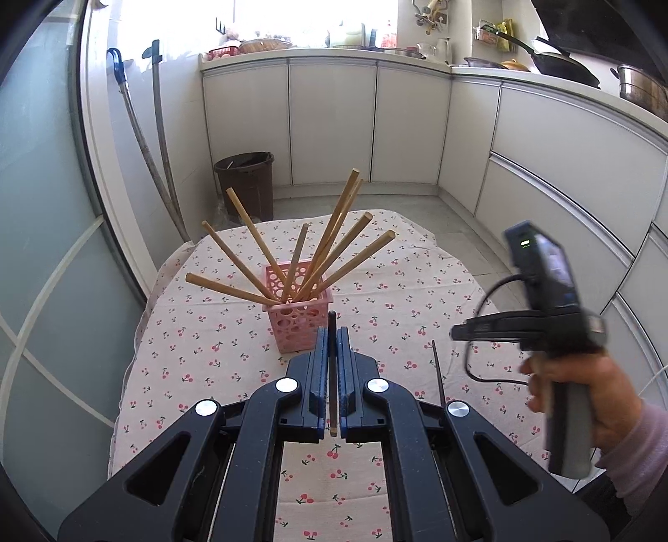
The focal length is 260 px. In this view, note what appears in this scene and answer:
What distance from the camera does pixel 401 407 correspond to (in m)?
0.064

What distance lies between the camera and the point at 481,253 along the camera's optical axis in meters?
0.982

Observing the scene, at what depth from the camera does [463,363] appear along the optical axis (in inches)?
12.43

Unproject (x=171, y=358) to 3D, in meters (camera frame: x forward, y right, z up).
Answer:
(0.311, -0.242, -0.128)

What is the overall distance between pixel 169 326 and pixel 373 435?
1.348 ft

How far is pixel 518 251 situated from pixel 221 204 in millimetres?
1073

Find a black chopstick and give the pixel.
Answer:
(332, 334)

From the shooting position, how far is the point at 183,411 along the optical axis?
252 mm

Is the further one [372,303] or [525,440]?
[372,303]

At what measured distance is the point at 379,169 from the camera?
1.260 meters

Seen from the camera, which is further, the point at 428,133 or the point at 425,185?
the point at 425,185

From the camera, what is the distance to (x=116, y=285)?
1.071 feet

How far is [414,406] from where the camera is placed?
63 millimetres

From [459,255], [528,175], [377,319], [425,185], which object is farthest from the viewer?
[425,185]

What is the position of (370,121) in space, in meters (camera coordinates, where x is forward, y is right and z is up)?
(1.076, 0.174, 0.726)

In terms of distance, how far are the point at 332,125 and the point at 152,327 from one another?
1.108 metres

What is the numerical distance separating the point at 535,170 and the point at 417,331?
75.6 cm

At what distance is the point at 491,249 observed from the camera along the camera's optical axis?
1.004 m
